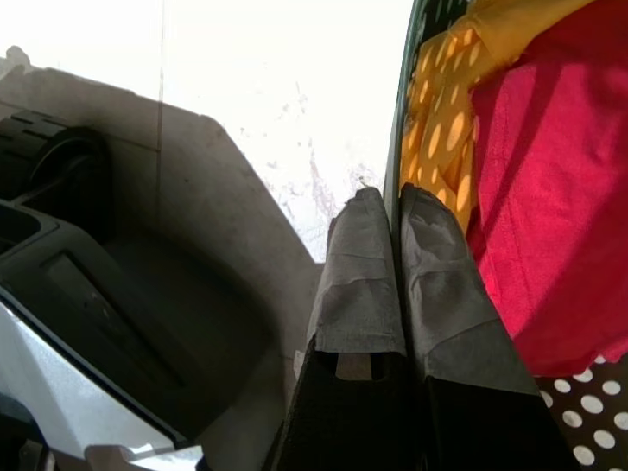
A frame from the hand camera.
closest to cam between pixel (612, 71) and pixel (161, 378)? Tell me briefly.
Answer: pixel (612, 71)
